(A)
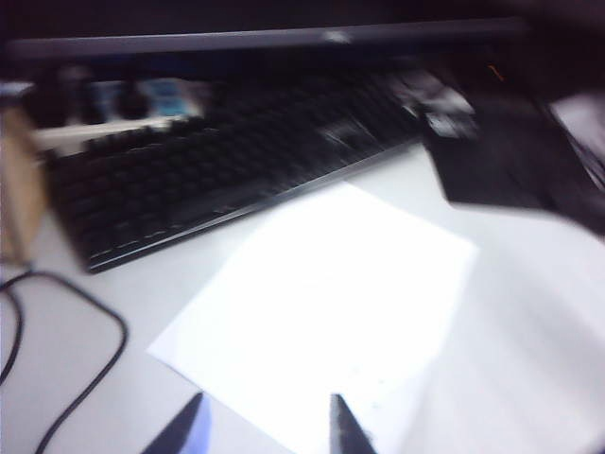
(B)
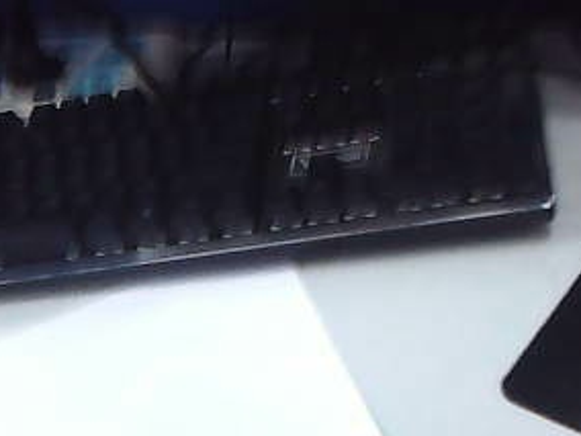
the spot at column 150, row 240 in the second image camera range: 19 inches
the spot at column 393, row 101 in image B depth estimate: 20 inches
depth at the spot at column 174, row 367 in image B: 18 inches
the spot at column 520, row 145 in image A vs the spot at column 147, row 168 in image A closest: the spot at column 147, row 168 in image A
